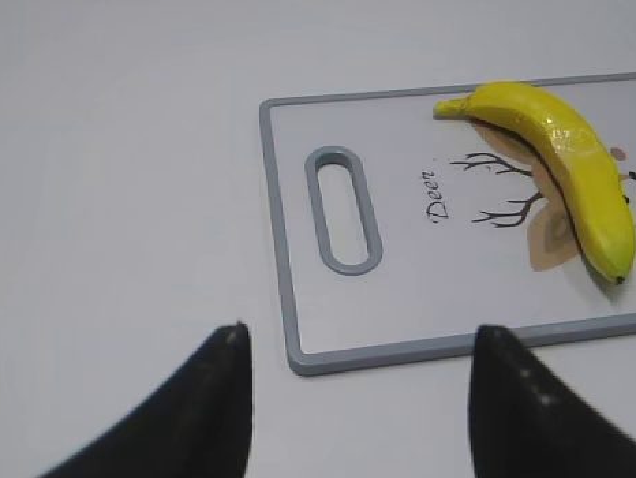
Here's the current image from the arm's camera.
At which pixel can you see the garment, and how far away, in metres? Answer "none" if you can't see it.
none
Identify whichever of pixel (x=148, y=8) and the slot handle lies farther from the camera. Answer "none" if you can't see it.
pixel (x=148, y=8)
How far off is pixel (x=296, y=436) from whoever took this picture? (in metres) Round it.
0.36
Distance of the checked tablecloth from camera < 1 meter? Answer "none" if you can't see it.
none
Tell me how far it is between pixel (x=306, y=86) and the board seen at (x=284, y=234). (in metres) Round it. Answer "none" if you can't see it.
0.15
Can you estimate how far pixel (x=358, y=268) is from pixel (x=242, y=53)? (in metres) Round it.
0.24
